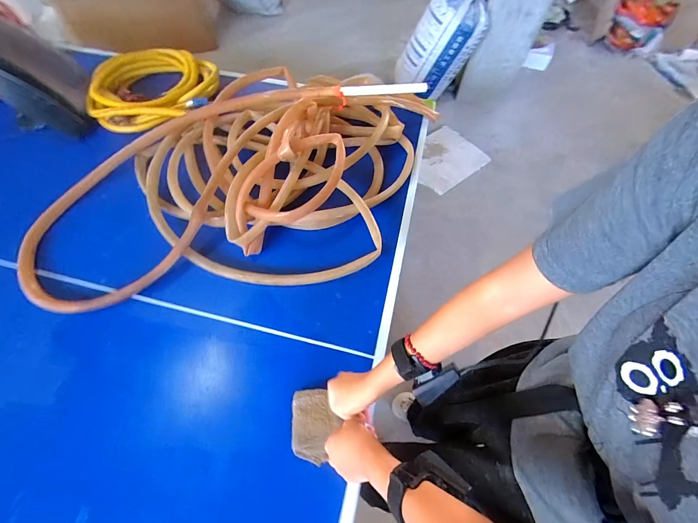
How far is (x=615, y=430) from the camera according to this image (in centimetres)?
24.3

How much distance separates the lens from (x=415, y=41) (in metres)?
1.737

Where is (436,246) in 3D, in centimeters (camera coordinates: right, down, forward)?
(45.0, -7.5, 158.4)

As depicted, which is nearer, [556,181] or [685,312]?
[685,312]

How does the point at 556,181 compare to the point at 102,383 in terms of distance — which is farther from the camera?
the point at 556,181

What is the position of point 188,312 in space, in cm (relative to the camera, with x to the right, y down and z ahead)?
(-32.0, 10.1, 61.6)

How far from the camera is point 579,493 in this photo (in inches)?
12.33

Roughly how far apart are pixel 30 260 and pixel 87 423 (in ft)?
1.177

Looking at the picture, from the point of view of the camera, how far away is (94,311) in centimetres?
59.7

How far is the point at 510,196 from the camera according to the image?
177.5 cm

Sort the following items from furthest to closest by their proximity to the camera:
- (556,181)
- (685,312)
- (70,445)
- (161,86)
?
(556,181), (161,86), (70,445), (685,312)

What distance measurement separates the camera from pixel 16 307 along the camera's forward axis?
1.950 ft

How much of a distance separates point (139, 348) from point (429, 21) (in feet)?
6.361

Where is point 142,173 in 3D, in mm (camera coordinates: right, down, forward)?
(-507, -217, 759)

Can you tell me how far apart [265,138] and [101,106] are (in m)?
0.418

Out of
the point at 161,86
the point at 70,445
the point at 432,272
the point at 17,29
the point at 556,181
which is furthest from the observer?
the point at 556,181

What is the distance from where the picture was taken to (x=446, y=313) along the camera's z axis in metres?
0.379

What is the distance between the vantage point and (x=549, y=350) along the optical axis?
42.2cm

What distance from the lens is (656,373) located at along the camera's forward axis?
0.205 m

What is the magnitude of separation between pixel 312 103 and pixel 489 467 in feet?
2.563

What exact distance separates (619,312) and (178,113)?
934mm

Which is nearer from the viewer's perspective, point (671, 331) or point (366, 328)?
point (671, 331)

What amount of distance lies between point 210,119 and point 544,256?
83.6 cm
